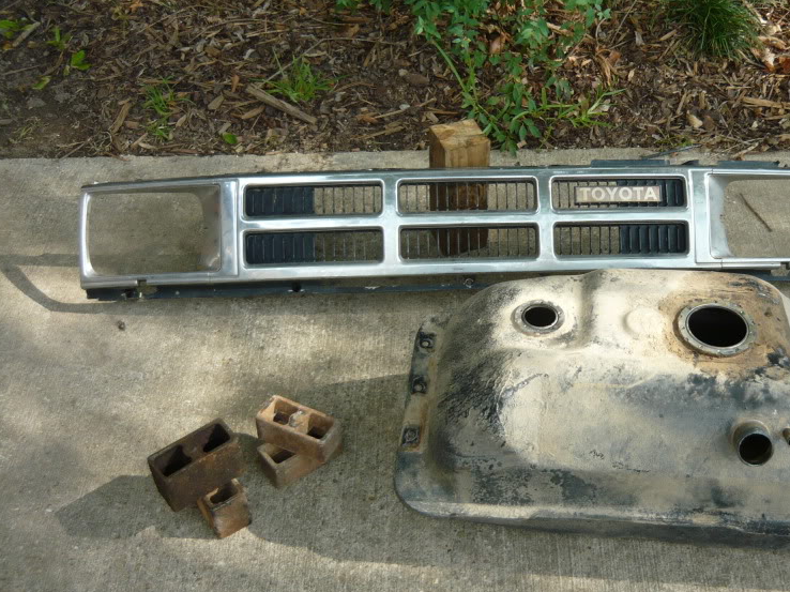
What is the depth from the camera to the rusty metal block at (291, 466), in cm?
169.3
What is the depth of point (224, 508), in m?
1.57
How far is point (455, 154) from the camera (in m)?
2.01
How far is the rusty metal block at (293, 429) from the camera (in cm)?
165.7
